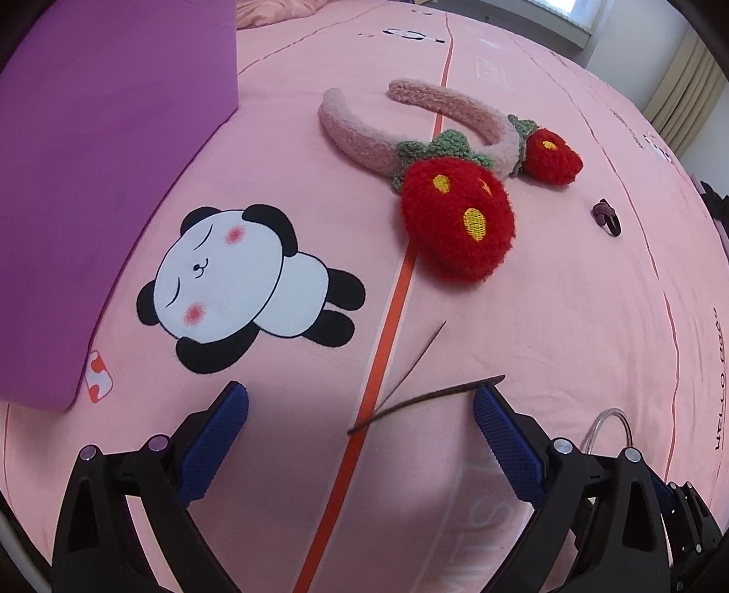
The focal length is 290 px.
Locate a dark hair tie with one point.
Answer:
(606, 217)

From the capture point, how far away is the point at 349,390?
11.2 centimetres

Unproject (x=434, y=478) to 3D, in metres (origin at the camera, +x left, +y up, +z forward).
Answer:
(-0.029, -0.075, 0.098)

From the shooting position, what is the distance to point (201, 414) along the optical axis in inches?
3.11

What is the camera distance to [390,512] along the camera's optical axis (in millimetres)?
91

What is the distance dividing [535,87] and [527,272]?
43.7 cm

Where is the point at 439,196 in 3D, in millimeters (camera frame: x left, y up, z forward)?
(-33, 44, 119)

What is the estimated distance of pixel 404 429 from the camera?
0.107 meters

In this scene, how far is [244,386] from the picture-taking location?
0.110m

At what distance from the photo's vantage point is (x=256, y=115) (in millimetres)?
203

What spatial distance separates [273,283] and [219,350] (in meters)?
0.041

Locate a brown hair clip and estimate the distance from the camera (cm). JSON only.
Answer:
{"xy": [440, 392], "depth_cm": 11.4}

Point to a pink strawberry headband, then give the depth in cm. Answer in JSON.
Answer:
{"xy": [454, 178], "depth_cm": 12.1}

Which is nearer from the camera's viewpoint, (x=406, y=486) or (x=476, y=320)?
(x=406, y=486)

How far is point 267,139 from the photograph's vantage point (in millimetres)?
184

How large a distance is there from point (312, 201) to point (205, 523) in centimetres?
17.4

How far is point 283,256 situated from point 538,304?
5.43 inches

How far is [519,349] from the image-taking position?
125mm

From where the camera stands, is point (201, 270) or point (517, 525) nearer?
point (517, 525)

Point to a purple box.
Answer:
(95, 178)

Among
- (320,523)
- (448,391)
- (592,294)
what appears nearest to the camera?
(320,523)
